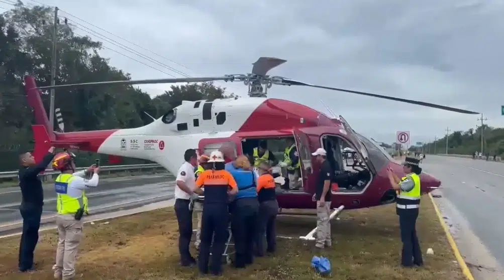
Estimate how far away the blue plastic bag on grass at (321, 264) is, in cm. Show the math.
Edges: (311, 264), (330, 264)
True span ~ 30.6 cm
Span in the image = 330 - 311 = 19 px
Focal length ~ 440 px
Distance = focal length * true span / span in the image = 440 * 30.6 / 19 = 708.6 cm
